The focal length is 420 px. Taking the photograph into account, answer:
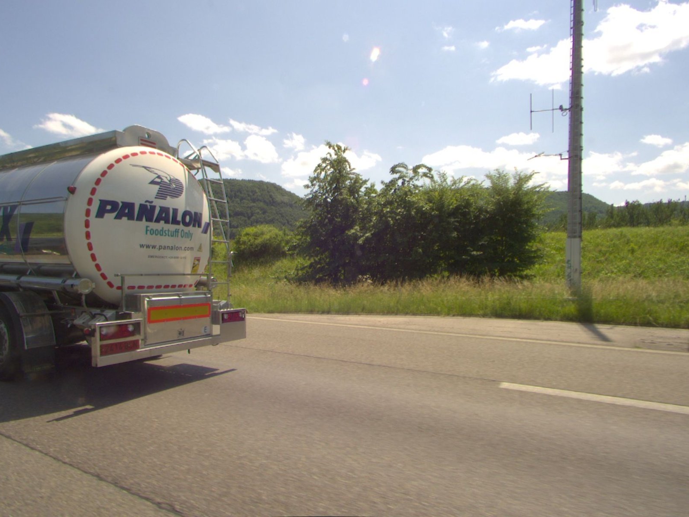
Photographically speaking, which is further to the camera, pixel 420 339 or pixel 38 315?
pixel 420 339

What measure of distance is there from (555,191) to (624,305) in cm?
759

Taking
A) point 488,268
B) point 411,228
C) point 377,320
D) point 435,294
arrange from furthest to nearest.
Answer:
1. point 488,268
2. point 411,228
3. point 435,294
4. point 377,320

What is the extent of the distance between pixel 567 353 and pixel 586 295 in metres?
8.07

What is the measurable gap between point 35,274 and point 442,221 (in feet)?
59.5

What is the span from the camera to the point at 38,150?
645 centimetres

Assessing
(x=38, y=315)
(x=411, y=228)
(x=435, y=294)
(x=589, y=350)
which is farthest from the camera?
(x=411, y=228)

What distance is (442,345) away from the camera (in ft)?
29.2

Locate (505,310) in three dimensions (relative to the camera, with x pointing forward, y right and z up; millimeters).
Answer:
(15193, 5664, -1764)

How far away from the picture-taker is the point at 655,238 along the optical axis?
26.2 metres

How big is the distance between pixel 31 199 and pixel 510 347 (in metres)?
8.68

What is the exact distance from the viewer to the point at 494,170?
2039cm

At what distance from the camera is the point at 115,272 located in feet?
16.2

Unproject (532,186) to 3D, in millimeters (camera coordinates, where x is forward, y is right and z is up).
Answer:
(21380, 9223, 3376)

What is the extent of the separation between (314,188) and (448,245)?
776 centimetres

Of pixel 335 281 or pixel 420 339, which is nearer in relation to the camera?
pixel 420 339

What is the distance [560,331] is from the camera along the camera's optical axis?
38.9 feet

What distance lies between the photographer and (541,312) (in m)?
14.9

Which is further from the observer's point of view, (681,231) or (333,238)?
(681,231)

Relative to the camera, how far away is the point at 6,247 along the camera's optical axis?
577cm

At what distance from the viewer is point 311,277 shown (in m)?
22.6

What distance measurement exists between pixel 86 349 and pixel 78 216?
3887 mm

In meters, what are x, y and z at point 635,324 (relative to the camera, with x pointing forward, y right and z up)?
(13.80, 9.16, -1.99)
